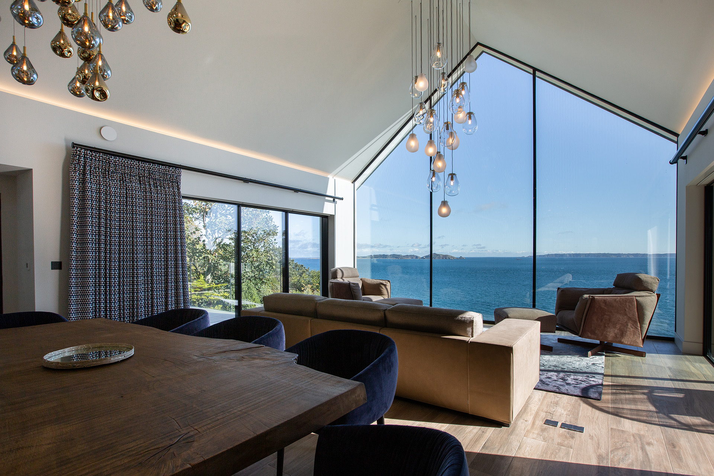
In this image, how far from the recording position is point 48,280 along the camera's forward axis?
3.38 metres

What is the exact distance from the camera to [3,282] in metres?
3.54

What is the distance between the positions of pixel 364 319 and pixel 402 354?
0.41 m

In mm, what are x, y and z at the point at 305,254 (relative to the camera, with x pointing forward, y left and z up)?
(6766, 940, -297)

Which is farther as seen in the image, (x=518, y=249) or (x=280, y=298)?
(x=518, y=249)

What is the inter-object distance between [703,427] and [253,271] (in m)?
5.04

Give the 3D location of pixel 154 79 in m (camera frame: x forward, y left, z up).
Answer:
(3.77, 2.07, 1.62)

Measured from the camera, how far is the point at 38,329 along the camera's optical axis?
2021 millimetres

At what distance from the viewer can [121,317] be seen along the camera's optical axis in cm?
375

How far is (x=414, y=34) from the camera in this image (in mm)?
5219

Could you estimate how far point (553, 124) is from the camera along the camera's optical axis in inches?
220

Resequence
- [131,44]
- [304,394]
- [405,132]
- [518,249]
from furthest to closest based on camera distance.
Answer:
[405,132]
[518,249]
[131,44]
[304,394]

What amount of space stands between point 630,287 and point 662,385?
1424 millimetres

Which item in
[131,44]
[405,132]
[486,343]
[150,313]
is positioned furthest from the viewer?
[405,132]

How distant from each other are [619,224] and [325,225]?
4760mm

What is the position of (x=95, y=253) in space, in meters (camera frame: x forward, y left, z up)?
(3.57, 2.54, -0.15)

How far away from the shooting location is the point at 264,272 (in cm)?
581

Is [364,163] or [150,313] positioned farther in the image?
[364,163]

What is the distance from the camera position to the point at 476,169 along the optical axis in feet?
21.5

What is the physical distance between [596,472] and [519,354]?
0.70m

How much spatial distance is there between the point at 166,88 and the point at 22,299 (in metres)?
2.47

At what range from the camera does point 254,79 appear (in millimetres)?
4379

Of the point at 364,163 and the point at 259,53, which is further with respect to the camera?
the point at 364,163
